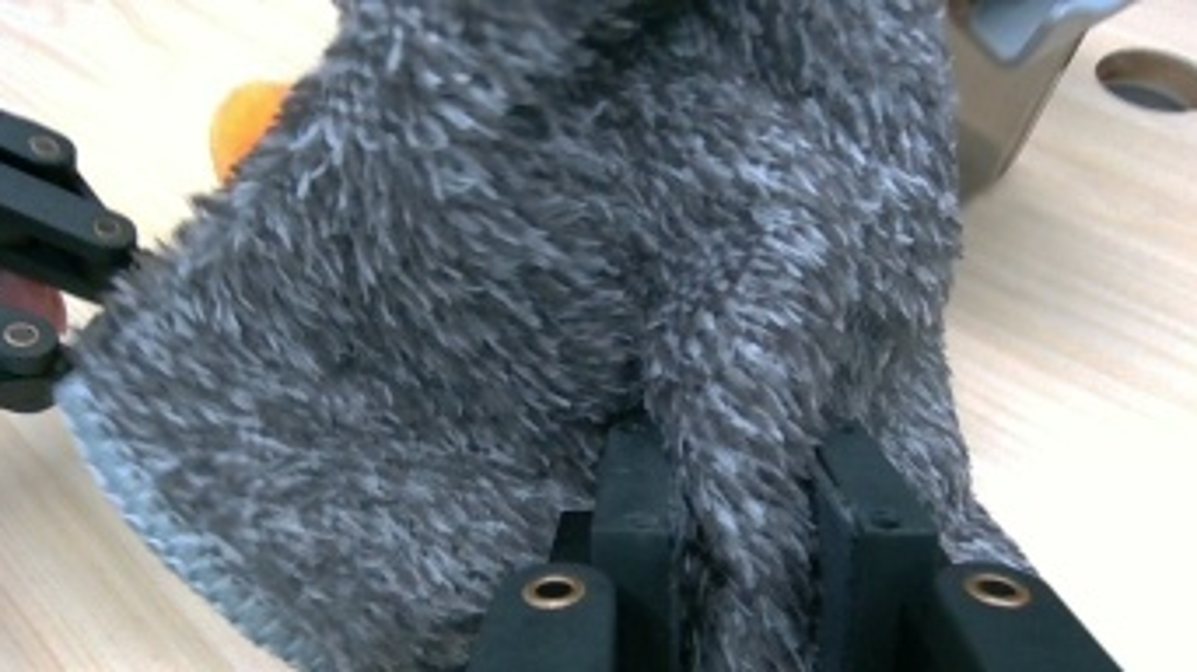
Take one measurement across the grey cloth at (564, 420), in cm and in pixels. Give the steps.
Real size ≈ 12.9 cm
Opposite edges: (71, 420), (957, 420)
Apparent size = 957 - 71 = 886 px
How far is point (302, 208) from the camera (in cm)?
9.2
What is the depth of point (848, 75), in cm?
9.4
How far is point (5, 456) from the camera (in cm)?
23.6
